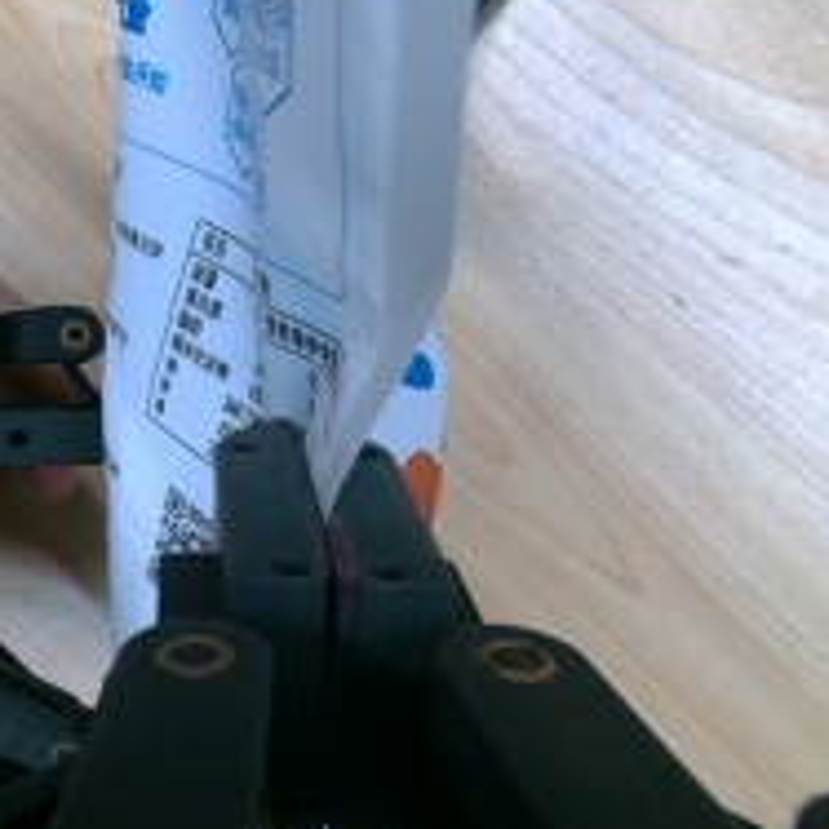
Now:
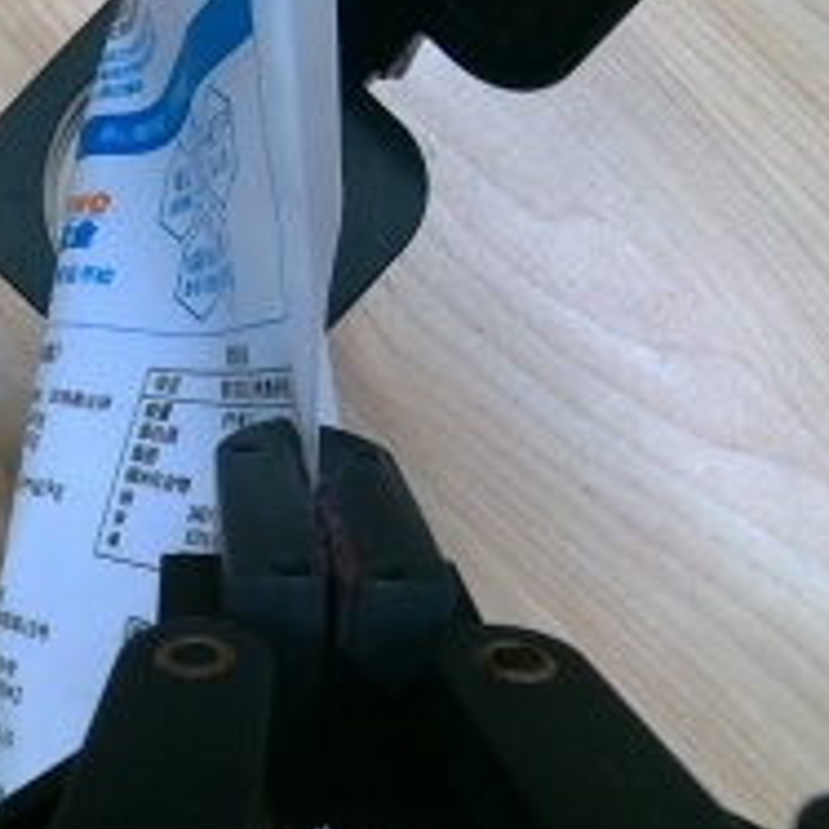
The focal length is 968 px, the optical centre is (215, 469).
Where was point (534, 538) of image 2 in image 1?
[675, 312]
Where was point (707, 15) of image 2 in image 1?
out of view
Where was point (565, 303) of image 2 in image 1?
[700, 62]
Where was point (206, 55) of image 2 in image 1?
out of view
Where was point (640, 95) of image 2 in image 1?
out of view
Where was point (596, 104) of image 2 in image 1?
out of view
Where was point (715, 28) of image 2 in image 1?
out of view
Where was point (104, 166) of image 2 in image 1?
out of view
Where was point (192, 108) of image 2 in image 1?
out of view
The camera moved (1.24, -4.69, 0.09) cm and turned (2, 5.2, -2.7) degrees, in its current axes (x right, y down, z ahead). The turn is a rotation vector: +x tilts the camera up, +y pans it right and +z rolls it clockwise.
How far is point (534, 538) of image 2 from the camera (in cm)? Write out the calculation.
Match in image 1: (675, 312)
Lens distortion: small
With the camera's turn undone = (675, 312) rotated by (-2, -5.2, 2.7) degrees = (575, 371)
Parallax in y = 371 - 538 = -167 px
Pixels from centre = 371 - 469 = -98 px
Depth = (focal length · move down - pixels from centre · move ahead) / parallax = (968 · (-4.69) - (-98) · 0.09) / (-167) = (-4539.92 - (-8.82)) / (-167) = -4531.1 / (-167) = 27.1 cm
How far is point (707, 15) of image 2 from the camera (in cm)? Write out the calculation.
Match in image 1: out of view, so can't triangulate
Estimated depth ≈ 26.2 cm
